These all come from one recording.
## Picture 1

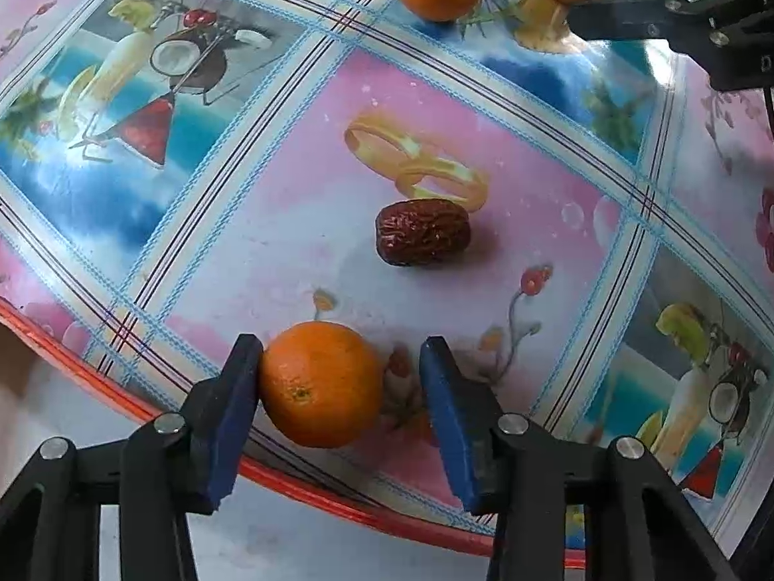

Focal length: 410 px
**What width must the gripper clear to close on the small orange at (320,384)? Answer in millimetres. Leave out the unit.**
32

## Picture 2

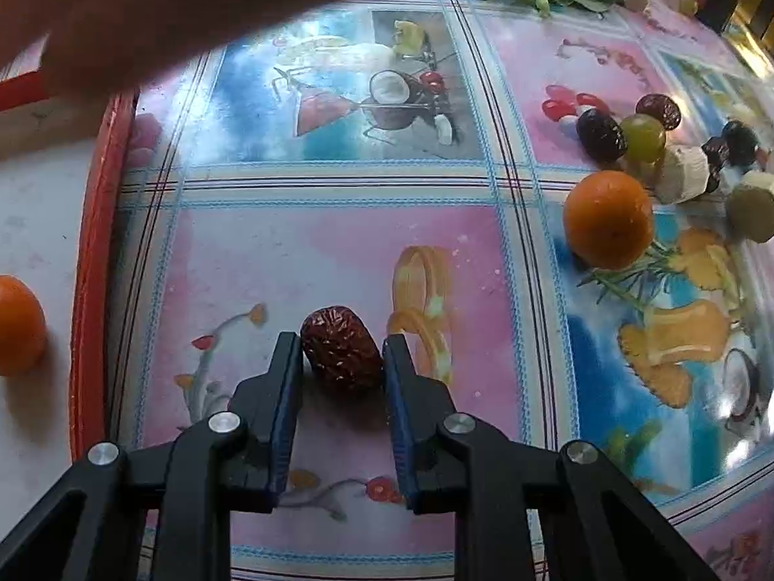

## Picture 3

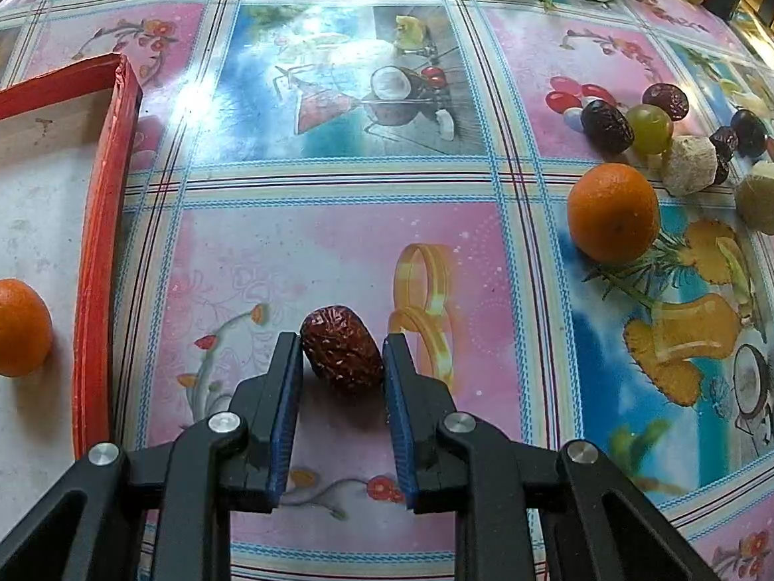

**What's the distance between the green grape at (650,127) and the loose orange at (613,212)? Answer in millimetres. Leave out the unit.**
67

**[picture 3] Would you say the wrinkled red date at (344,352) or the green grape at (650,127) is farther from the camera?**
green grape

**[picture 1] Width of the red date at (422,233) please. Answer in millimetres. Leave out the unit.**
19

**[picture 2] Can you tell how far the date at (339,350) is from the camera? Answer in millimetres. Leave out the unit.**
107

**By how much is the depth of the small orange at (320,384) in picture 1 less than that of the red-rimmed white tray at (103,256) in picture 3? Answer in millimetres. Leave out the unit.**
25

